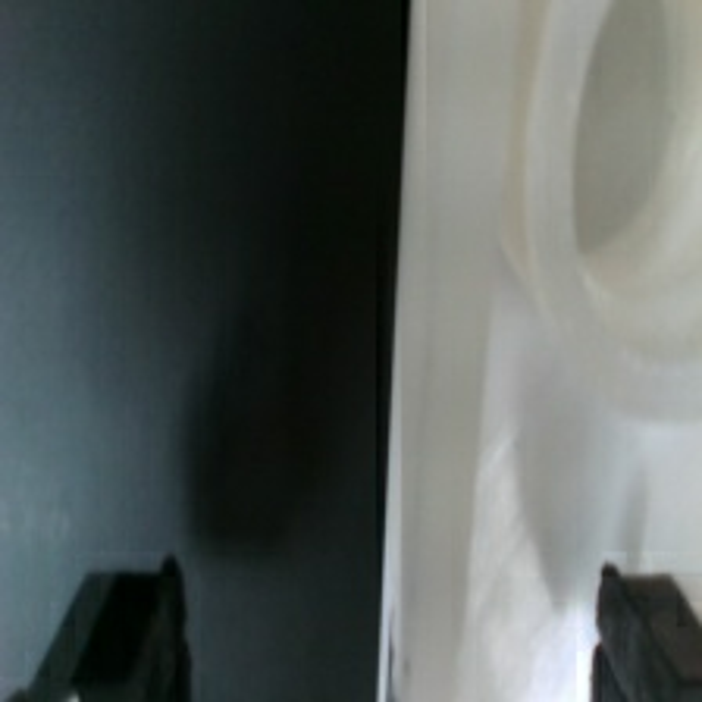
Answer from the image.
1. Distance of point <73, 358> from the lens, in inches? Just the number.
3.4
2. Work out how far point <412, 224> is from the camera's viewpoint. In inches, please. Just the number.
3.2
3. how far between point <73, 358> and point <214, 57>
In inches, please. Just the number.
1.5
